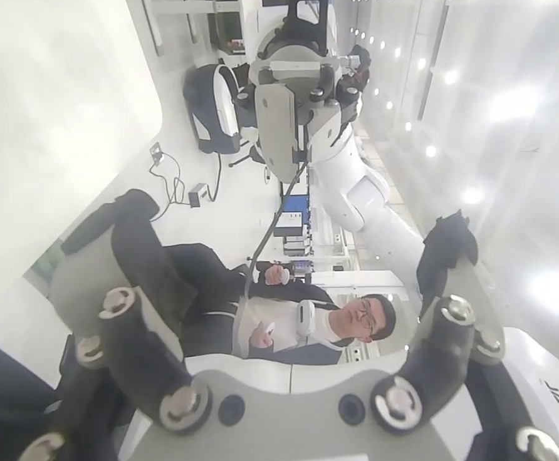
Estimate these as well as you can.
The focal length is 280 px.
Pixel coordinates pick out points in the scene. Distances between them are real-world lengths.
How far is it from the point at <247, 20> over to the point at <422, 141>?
Best guess: 496.9 cm.

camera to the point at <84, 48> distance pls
Close to 36.5 cm.

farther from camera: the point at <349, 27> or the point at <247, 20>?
Farther: the point at <349, 27>

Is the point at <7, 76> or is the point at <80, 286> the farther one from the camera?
the point at <7, 76>

